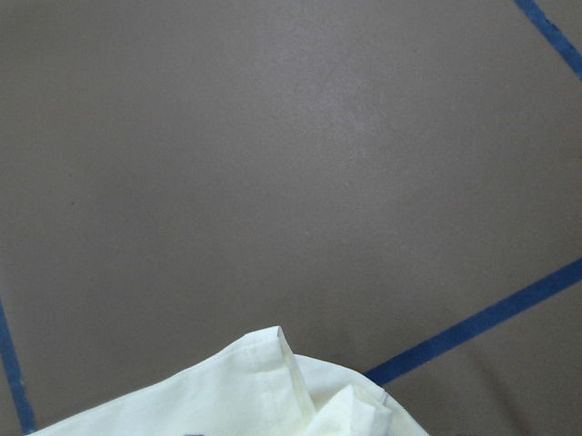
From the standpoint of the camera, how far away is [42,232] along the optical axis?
28.7cm

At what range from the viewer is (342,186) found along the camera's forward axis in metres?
0.26

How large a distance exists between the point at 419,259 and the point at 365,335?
5.3cm

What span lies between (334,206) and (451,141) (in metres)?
0.08

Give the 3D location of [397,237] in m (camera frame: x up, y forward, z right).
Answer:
(-0.012, 0.245, 0.062)

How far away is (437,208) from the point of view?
246 millimetres

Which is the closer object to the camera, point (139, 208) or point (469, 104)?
point (469, 104)

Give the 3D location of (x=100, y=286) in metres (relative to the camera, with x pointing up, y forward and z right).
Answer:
(-0.045, 0.270, -0.123)

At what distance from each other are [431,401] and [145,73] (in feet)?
0.93

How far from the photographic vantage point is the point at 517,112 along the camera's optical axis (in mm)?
252

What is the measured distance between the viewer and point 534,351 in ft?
0.72

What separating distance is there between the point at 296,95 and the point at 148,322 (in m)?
0.17

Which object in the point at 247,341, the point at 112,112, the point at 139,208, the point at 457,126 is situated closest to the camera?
the point at 247,341

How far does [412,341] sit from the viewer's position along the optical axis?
0.23 m

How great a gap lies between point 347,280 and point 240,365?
3.00 inches

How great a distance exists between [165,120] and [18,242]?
0.13 metres

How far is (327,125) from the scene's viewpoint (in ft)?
0.89

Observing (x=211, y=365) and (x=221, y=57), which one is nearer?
(x=211, y=365)

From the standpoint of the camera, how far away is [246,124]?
281 mm

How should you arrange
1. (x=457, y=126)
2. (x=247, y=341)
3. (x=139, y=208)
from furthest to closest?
(x=139, y=208) > (x=457, y=126) > (x=247, y=341)

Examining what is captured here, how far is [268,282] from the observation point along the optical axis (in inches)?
9.91

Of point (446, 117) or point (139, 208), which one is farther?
point (139, 208)

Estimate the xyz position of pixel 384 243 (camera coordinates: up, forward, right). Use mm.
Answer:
(-16, 246, 54)
